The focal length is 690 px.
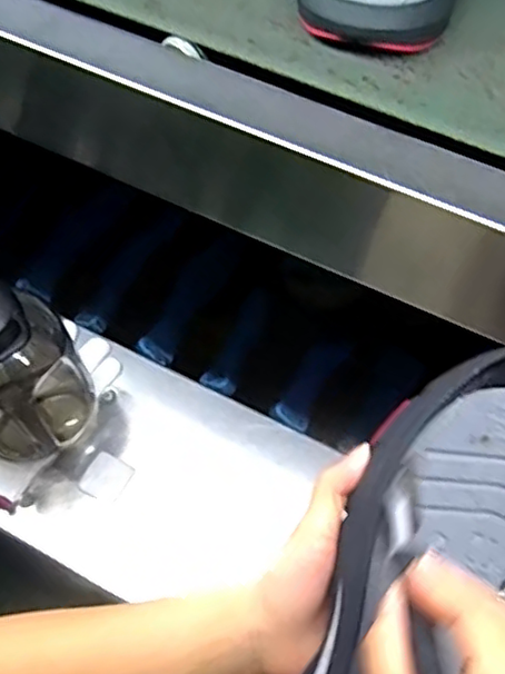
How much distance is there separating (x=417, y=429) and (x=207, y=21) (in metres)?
0.276

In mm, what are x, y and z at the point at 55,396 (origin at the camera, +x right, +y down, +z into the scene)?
(-187, 58, 672)

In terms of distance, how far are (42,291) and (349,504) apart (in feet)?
1.873

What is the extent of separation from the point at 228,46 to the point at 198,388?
0.377 m

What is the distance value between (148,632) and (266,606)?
2.22 inches

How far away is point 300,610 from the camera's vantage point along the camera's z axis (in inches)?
12.96

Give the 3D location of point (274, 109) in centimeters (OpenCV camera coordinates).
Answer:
(1.3, -12.4, 38.1)

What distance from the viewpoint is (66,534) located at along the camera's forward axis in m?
0.664

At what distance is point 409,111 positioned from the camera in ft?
1.279

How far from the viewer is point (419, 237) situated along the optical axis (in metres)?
0.688

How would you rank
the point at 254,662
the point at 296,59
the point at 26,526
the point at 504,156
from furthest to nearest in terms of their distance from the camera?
the point at 26,526
the point at 296,59
the point at 504,156
the point at 254,662

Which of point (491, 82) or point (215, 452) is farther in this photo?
point (215, 452)

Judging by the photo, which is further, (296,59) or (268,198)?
(268,198)

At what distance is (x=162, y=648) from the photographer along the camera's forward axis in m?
0.321

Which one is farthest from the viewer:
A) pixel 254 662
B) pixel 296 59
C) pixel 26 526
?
pixel 26 526

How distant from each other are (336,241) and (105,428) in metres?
0.303

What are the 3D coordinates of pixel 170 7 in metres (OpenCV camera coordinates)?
(-0.049, -0.200, 0.435)

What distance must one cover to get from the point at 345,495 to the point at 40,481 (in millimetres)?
416

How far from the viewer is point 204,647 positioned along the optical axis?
1.069 ft

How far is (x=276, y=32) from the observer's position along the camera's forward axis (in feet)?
1.386

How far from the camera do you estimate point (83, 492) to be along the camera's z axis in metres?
0.663

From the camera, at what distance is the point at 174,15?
432 millimetres
